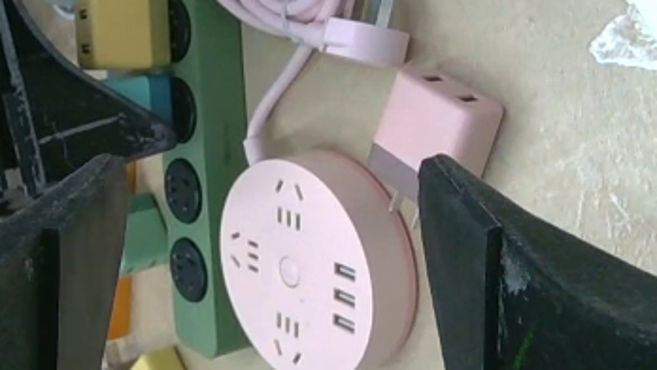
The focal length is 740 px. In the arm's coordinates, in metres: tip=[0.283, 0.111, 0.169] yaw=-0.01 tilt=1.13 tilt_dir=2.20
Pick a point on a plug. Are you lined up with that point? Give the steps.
Plug: pixel (437, 116)
Where the gripper would land if it went straight down: (640, 116)
Error right in the image ≈ -0.064 m
Error up in the image ≈ -0.004 m
Image right, in the arm's axes = (cos(yaw), sin(yaw)) = (cos(-0.01), sin(-0.01)) = (1.000, -0.010)
Image up, in the arm's axes = (-sin(yaw), cos(yaw)) = (0.010, 1.000)
Move = error right · image right + error up · image up = -0.064 · (1.000, -0.010) + (-0.004) · (0.010, 1.000) = (-0.064, -0.003) m
New position = tip + move = (0.283, 0.111) + (-0.064, -0.003) = (0.219, 0.108) m
Length of the move = √((-0.064)² + (-0.003)²) = 0.064 m
Lined up (within 0.02 m)? 0.064 ≥ 0.02, so no
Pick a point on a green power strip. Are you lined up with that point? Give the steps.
Green power strip: pixel (204, 163)
Where the gripper would land if it went straight down: (640, 116)
Error right in the image ≈ -0.213 m
Error up in the image ≈ -0.040 m
Image right, in the arm's axes = (cos(yaw), sin(yaw)) = (cos(-0.01), sin(-0.01)) = (1.000, -0.010)
Image up, in the arm's axes = (-sin(yaw), cos(yaw)) = (0.010, 1.000)
Move = error right · image right + error up · image up = -0.213 · (1.000, -0.010) + (-0.040) · (0.010, 1.000) = (-0.213, -0.038) m
New position = tip + move = (0.283, 0.111) + (-0.213, -0.038) = (0.070, 0.073) m
Length of the move = √((-0.213)² + (-0.038)²) = 0.216 m
Lined up (within 0.02 m)? 0.216 ≥ 0.02, so no
